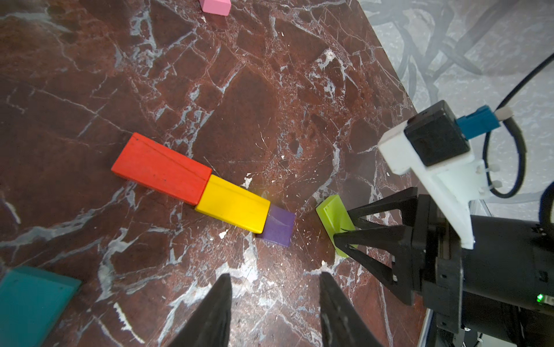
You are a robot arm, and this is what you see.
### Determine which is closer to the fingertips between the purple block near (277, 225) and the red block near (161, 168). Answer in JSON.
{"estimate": "purple block"}

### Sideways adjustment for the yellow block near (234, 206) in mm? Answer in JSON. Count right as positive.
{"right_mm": -35}

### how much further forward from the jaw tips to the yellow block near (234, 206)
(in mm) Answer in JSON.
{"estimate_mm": 74}

